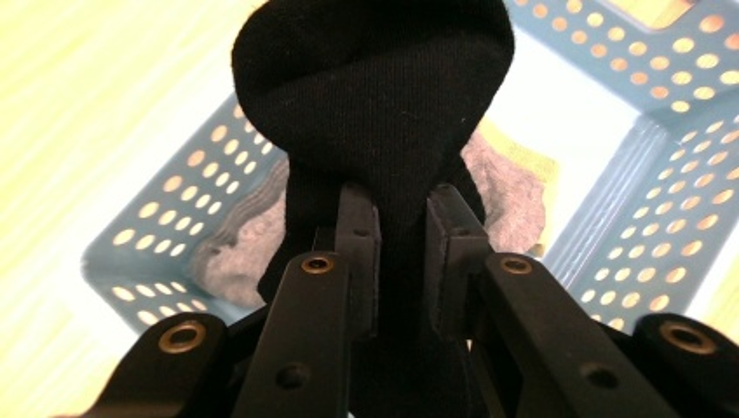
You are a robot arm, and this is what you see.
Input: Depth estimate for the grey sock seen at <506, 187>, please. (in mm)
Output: 213 mm.
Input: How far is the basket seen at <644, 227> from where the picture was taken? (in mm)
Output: 208 mm.
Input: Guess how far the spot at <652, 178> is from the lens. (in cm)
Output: 23.3 cm.
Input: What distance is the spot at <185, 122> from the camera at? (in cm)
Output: 24.7 cm.
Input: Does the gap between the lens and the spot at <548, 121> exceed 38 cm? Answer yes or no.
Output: No.
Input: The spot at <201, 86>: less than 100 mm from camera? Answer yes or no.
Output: No.
